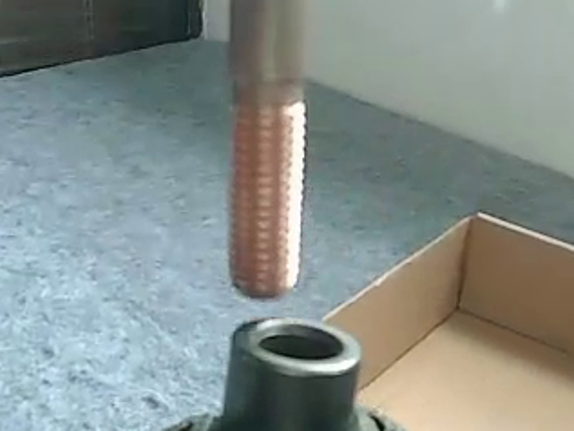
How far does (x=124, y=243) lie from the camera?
438 millimetres

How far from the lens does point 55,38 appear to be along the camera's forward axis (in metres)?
0.693

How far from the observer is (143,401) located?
1.064ft

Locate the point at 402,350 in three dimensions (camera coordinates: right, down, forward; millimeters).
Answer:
(49, 58, 343)

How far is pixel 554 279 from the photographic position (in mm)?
339

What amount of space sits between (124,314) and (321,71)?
1.144 ft

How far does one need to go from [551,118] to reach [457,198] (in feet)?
0.296

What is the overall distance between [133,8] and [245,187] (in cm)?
65.3

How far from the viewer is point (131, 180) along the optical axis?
1.671 ft

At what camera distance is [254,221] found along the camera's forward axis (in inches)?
4.36

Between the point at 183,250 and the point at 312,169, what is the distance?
12.7 cm

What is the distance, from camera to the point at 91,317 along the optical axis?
376mm

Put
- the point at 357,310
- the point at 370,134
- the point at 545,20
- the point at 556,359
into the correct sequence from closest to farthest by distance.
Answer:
the point at 357,310 < the point at 556,359 < the point at 545,20 < the point at 370,134

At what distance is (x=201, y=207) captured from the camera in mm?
477

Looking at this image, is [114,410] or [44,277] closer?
[114,410]

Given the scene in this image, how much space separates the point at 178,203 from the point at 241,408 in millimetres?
380

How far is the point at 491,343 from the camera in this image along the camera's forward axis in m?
0.355

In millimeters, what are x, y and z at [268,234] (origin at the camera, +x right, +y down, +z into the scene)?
(-2, 3, 111)

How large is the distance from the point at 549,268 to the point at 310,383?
0.259 metres

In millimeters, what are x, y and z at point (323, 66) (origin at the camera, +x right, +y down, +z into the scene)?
(29, -120, 667)

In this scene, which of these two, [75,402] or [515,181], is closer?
[75,402]

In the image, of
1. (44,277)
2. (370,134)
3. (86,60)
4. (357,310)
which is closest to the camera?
(357,310)

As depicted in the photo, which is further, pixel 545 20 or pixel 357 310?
pixel 545 20
